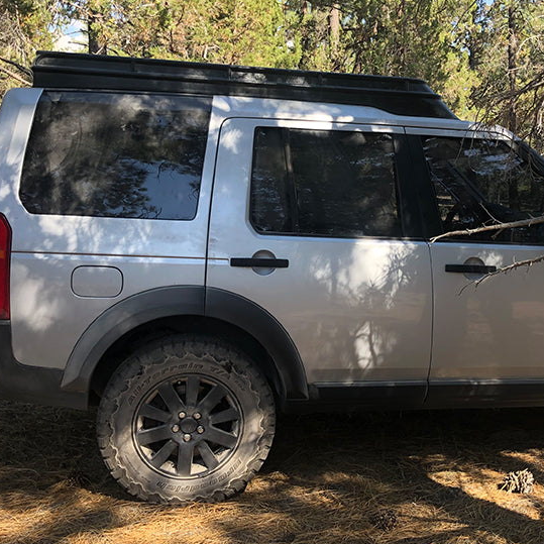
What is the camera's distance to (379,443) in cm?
397

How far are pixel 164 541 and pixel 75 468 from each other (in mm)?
960

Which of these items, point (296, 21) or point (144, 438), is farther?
point (296, 21)

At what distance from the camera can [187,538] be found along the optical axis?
2.83 metres

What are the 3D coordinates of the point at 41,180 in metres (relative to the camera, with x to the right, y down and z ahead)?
(-1.10, -0.44, 3.02)

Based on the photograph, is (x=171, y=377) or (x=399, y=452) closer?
(x=171, y=377)

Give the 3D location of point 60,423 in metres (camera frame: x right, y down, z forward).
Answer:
(-1.42, 1.02, 4.24)

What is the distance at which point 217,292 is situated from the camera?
120 inches

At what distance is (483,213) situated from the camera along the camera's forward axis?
344 centimetres

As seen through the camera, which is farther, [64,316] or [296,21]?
[296,21]

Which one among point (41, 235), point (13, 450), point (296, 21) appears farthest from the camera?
point (296, 21)

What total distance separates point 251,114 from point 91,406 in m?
1.71

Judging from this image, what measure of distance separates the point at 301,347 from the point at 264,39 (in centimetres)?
892

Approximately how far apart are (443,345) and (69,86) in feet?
7.52

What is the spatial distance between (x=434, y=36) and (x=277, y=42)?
2.81m

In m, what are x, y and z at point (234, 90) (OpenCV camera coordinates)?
(-0.19, -0.94, 3.30)

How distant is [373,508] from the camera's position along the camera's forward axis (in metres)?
3.14

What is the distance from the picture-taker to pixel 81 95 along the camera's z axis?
313 centimetres

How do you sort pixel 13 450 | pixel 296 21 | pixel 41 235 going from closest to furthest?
pixel 41 235, pixel 13 450, pixel 296 21

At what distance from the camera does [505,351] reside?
11.0 ft

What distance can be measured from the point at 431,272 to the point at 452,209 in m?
0.37

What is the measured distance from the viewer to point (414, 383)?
3.31 m

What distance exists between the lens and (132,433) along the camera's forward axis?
10.0 ft
